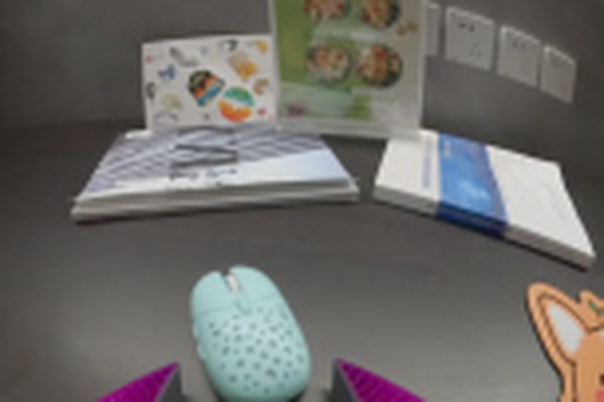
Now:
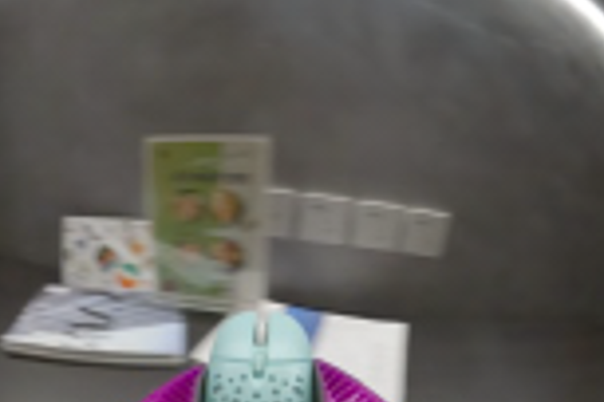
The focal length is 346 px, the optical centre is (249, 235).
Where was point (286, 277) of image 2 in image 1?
[436, 105]
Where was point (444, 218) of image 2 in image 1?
[571, 64]
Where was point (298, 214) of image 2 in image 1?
[446, 32]
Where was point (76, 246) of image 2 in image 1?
[164, 77]
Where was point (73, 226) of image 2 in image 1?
[157, 54]
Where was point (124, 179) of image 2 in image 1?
out of view
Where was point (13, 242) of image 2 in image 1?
[69, 103]
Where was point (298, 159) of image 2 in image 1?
out of view
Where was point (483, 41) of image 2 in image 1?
out of view
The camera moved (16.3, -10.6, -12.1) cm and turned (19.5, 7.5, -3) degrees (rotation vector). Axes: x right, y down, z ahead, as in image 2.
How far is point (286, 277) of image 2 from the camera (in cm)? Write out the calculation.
Same point in image 1: (436, 105)
Lens distortion: too large to triangulate
Estimated depth ~ 67.7 cm
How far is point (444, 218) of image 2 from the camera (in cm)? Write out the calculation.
Same point in image 1: (571, 64)
Lens distortion: too large to triangulate
Estimated depth ~ 59.2 cm
